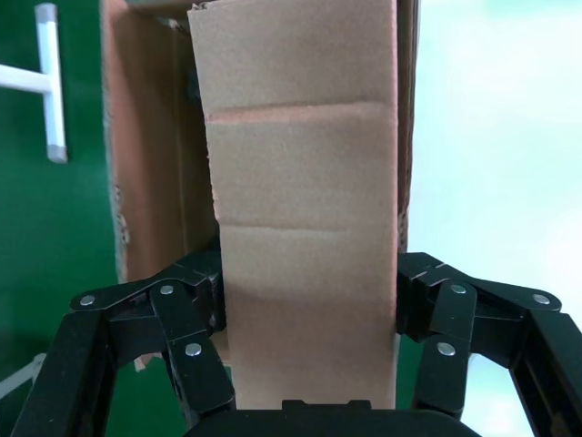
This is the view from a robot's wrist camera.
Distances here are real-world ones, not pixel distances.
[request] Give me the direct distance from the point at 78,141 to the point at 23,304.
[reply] about 75.5 cm
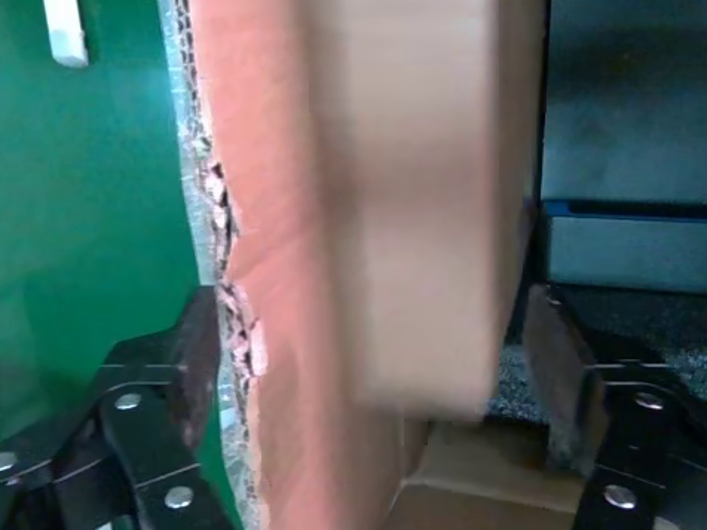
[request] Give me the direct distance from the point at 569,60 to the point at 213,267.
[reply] about 27.8 cm
